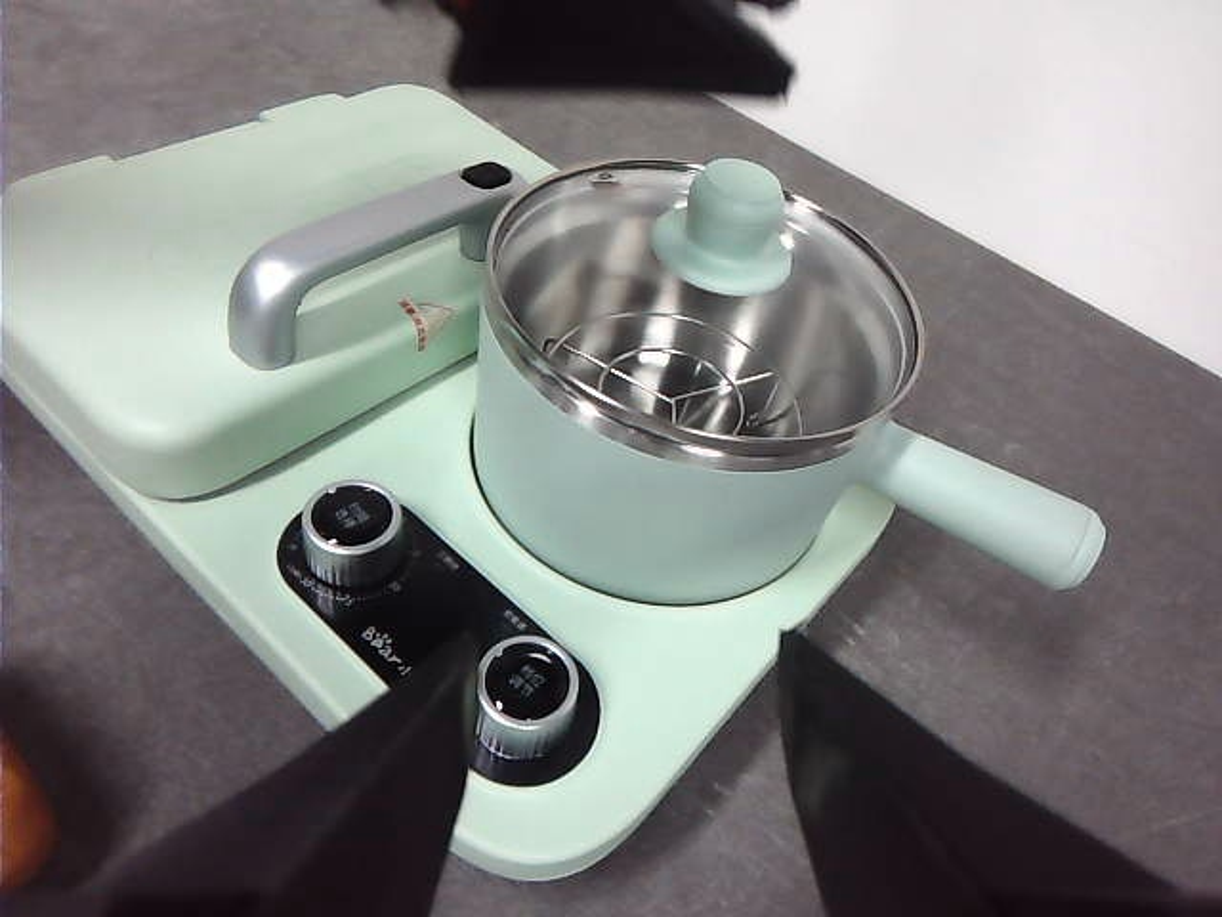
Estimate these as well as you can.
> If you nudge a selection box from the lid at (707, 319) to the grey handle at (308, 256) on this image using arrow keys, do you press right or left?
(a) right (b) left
(b)
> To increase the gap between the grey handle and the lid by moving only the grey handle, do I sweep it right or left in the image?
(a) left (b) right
(a)
